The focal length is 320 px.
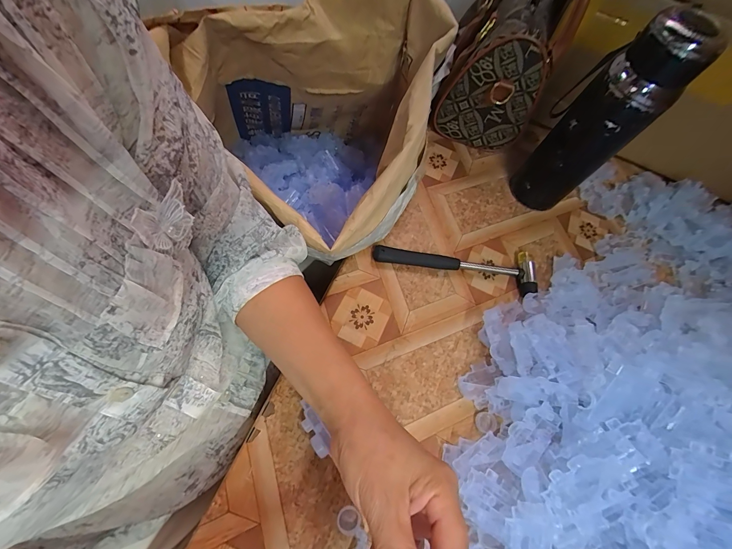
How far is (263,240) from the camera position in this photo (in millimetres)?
287

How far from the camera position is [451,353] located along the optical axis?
14.45 inches

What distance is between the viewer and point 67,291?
6.46 inches

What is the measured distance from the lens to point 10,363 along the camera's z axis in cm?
16.3

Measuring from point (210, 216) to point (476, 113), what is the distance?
15.49 inches

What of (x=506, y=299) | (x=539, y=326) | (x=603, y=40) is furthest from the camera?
(x=603, y=40)

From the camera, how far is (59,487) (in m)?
0.200

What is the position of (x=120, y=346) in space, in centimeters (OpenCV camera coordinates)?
(-14.0, 4.1, 18.4)

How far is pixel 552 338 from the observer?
1.076 ft

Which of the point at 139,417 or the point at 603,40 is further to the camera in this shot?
the point at 603,40

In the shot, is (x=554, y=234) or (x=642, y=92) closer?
(x=642, y=92)

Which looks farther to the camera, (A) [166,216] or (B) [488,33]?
(B) [488,33]

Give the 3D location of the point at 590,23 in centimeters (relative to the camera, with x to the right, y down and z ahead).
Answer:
(30.9, -34.3, 44.1)

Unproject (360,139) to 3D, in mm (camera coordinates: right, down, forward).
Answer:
(-13, -366, 876)

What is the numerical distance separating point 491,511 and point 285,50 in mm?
686

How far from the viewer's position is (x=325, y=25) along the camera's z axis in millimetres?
542

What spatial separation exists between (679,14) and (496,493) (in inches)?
17.70

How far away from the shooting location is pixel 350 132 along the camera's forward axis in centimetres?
87.6

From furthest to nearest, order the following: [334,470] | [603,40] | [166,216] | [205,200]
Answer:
[603,40] → [334,470] → [205,200] → [166,216]

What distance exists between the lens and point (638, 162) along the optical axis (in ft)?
1.825

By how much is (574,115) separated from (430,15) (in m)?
0.303

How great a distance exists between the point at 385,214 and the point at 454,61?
30.0 cm

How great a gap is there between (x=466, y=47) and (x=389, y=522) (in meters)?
0.551
